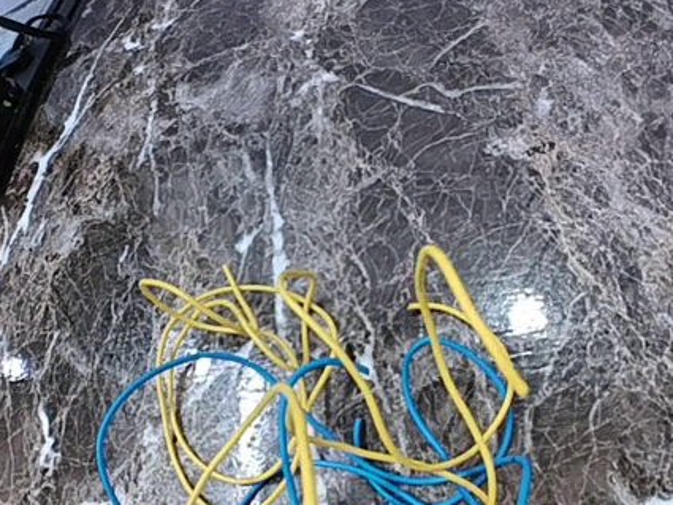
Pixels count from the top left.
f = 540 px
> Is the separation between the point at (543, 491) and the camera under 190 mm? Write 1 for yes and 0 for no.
1
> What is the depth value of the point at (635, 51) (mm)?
around 196 mm
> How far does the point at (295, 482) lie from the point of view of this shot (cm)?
around 15.5 cm
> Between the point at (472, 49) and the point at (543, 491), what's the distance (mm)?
around 178 mm
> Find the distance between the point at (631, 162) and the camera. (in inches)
around 6.8 in
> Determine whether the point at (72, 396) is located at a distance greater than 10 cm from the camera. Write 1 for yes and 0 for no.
1
